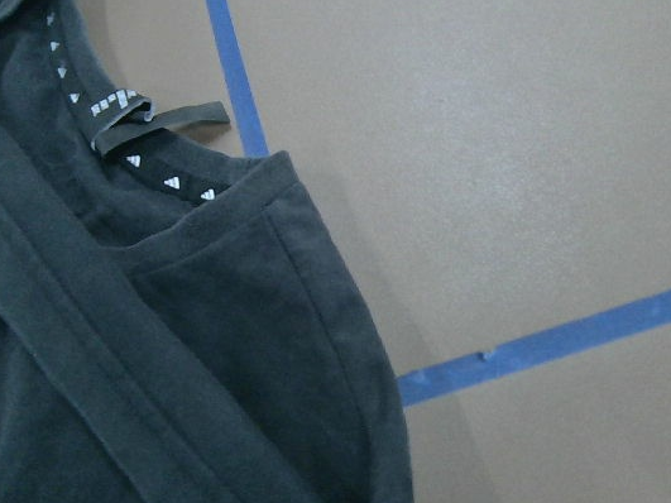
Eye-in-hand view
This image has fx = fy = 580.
Say the depth of the spot at [86, 278]. I need it in cm. No need to be exact. Digits only. 21
Tell me how far into the scene the spot at [281, 128] sits, measured from the camera. I need it in cm. No need to be exact. Digits only. 25
For the log: distance between the spot at [86, 278] and the spot at [301, 295]? I need it in cm. No need to be exact. Digits only. 8
